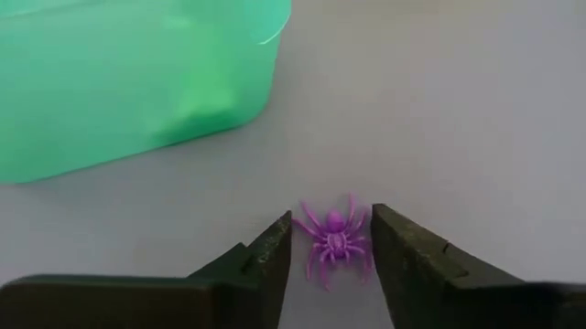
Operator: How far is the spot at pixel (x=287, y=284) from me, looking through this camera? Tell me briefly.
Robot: Its depth is about 3.9 inches.
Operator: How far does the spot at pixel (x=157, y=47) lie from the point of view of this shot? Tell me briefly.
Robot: It's roughly 2.8 inches from the lens.
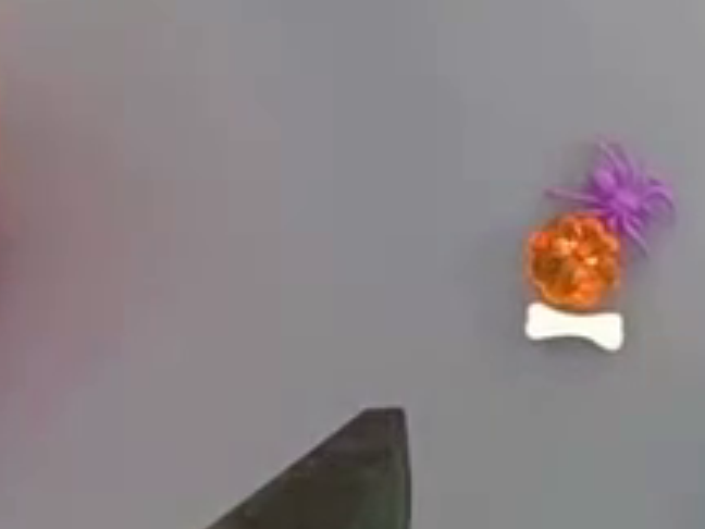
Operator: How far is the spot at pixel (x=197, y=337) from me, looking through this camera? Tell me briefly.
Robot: Its depth is about 10.1 inches.
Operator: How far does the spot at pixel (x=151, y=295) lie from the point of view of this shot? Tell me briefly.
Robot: It's roughly 10.2 inches from the lens.
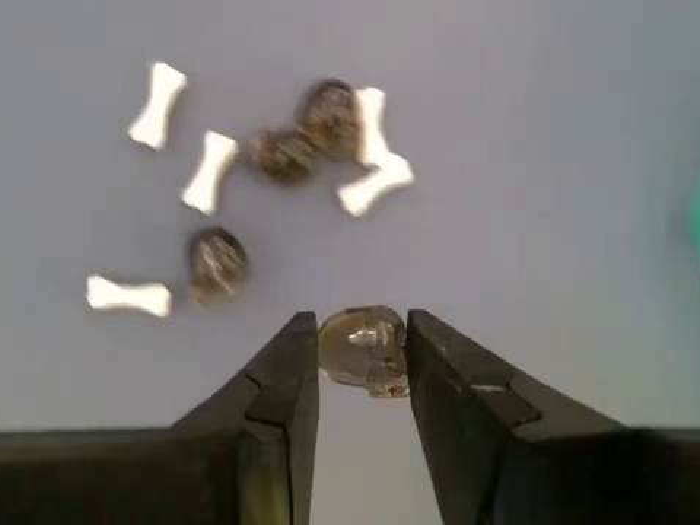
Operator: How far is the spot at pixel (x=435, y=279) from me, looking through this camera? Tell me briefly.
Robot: Its depth is about 6.7 inches.
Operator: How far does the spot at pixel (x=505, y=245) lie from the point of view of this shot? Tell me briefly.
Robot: It's roughly 6.9 inches from the lens.
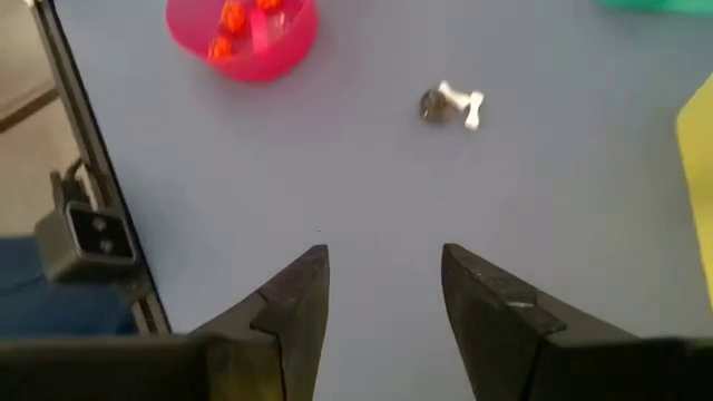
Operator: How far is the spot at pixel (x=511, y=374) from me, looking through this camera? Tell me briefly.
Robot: Its depth is about 2.7 inches.
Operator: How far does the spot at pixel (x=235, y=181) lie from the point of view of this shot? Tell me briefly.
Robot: It's roughly 10.8 inches from the lens.
